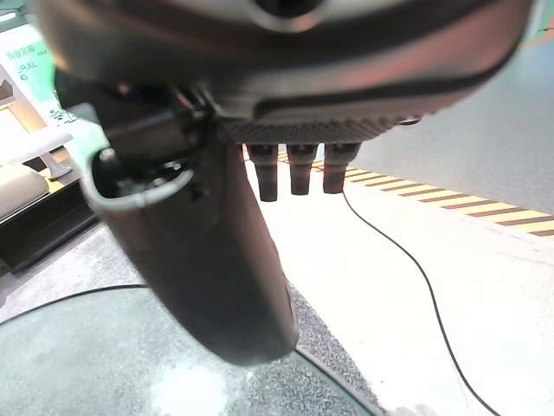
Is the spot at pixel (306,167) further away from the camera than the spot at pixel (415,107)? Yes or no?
yes

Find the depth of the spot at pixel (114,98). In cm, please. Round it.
7 cm

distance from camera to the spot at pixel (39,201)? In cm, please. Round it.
90 cm

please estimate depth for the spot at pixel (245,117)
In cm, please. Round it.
6 cm

